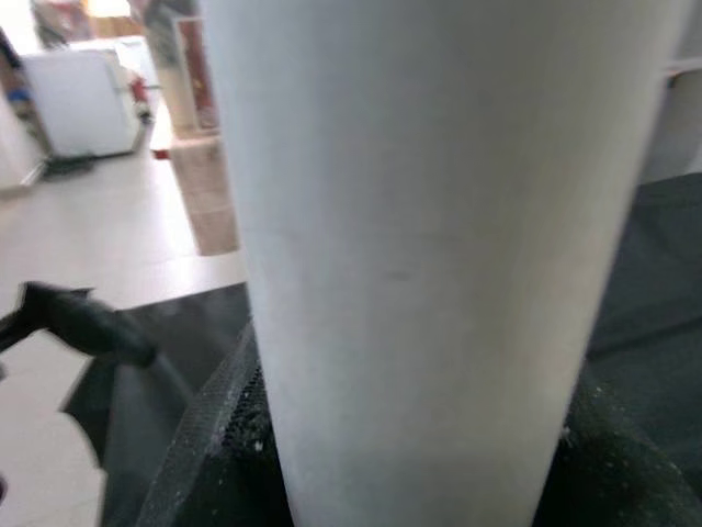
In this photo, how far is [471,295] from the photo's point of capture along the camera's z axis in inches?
1.95

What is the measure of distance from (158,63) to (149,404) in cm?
74.3

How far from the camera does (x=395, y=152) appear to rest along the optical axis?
44 millimetres

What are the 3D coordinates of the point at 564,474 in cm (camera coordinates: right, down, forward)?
(2.9, 3.0, 6.1)

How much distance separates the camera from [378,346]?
0.053 metres

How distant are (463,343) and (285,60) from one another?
36 millimetres

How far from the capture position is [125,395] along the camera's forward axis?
296 millimetres

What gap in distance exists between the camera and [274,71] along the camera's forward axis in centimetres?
4.4

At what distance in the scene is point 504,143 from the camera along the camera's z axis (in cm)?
4.3

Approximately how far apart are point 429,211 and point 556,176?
0.013 m

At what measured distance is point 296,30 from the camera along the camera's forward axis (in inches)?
1.61

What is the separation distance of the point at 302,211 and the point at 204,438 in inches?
1.38

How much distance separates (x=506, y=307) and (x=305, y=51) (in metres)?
0.034

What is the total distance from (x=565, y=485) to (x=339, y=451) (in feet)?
0.105

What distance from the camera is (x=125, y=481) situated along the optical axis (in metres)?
0.244

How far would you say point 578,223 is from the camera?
0.048 metres

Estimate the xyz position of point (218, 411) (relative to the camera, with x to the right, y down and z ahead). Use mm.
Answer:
(-19, 22, 64)

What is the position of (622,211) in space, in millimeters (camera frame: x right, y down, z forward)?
(32, -6, 52)
